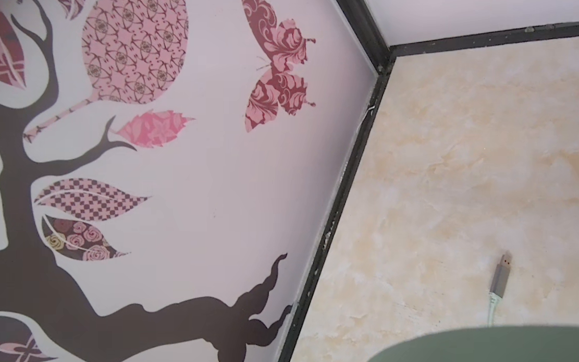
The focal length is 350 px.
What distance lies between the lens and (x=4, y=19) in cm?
34.1

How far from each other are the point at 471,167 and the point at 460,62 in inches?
7.31

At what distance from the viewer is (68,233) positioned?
0.38m

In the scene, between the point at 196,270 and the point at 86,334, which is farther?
the point at 196,270

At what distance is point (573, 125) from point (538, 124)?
4.0 centimetres

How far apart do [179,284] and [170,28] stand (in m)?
0.27

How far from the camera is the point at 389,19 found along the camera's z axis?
0.62 meters

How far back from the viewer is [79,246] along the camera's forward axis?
15.14 inches

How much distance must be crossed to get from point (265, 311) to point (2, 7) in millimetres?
423

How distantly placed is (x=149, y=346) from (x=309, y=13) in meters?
0.48

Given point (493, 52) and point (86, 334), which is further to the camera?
point (493, 52)

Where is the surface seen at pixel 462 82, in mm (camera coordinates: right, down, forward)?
(271, -144, 515)

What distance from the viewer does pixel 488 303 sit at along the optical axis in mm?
358

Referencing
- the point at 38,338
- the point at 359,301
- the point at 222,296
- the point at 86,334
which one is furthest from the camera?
the point at 222,296

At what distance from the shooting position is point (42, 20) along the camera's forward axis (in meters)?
0.36

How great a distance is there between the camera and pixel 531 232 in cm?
36.0

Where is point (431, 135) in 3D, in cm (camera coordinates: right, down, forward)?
(21.8, -6.5, 50.9)

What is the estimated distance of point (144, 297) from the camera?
1.405 feet

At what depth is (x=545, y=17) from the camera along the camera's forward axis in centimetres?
47.6

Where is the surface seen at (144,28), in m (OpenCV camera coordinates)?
(-0.141, -0.143, 0.411)

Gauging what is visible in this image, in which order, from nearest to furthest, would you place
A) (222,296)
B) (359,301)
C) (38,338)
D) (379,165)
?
(38,338) → (359,301) → (222,296) → (379,165)

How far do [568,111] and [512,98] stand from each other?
0.247 feet

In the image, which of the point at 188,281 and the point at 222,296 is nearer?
the point at 188,281
